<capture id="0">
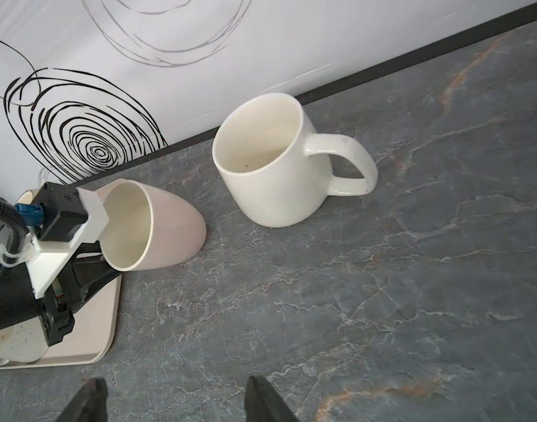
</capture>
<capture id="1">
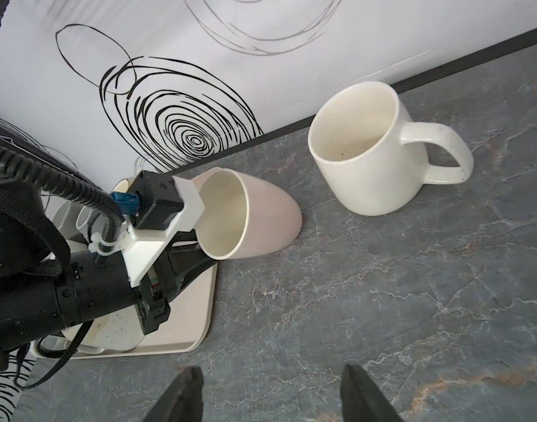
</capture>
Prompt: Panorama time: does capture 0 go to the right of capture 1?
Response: yes

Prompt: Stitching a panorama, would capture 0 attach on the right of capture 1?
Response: yes

